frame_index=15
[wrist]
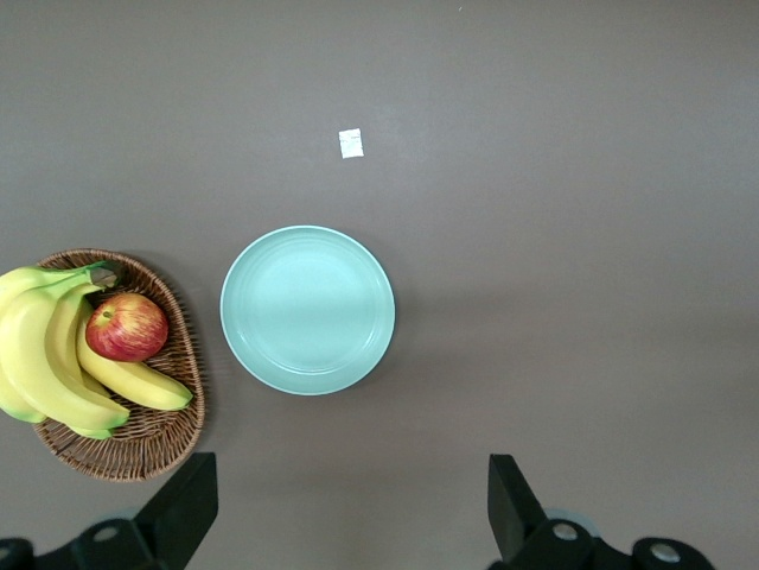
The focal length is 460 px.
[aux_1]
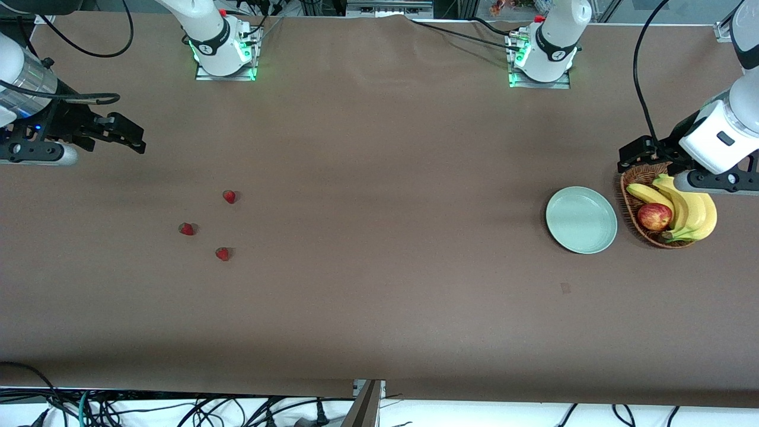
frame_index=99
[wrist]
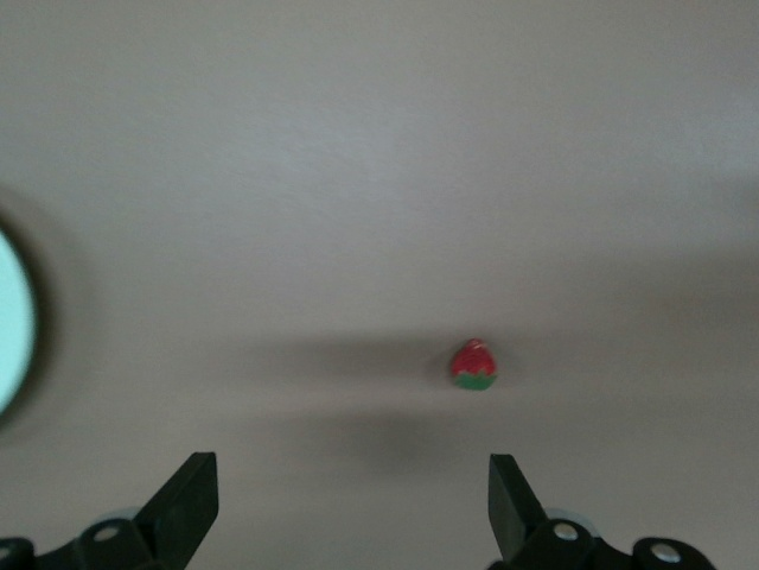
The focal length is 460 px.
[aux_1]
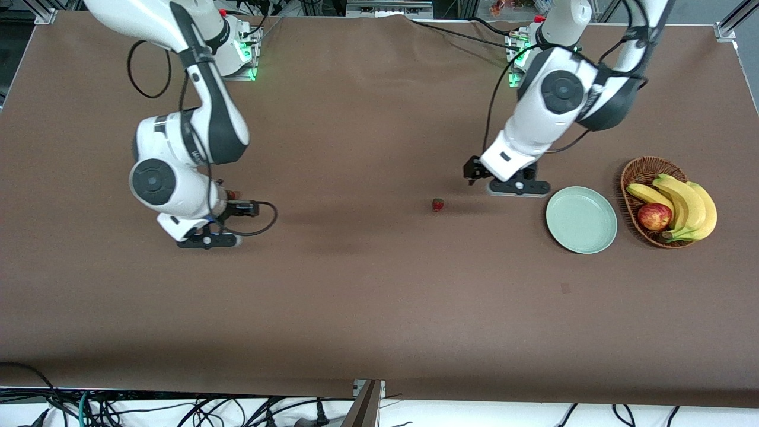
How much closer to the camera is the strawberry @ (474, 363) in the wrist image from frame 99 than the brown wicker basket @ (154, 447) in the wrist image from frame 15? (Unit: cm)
22.9 centimetres
